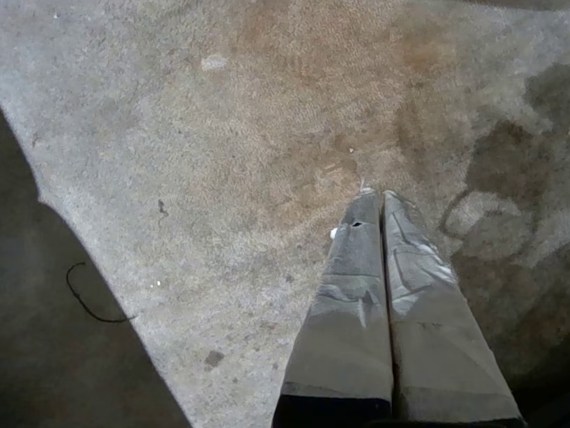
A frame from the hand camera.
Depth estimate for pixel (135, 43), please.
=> ~19.9 inches
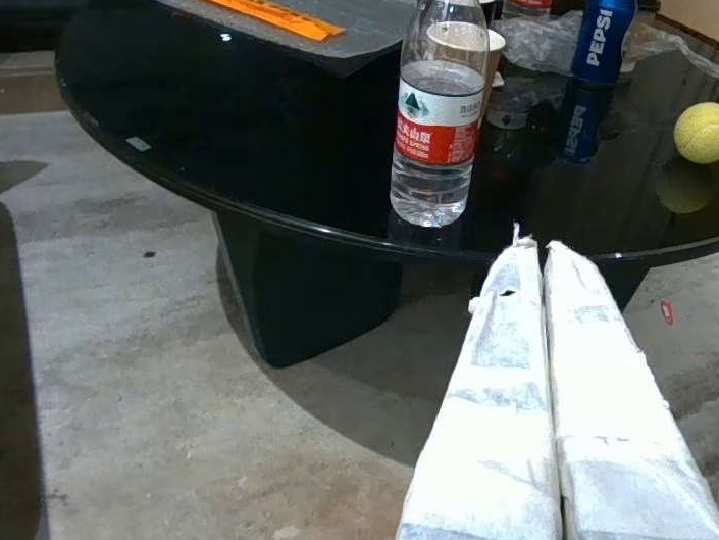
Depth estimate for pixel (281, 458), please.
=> ~34.5 inches
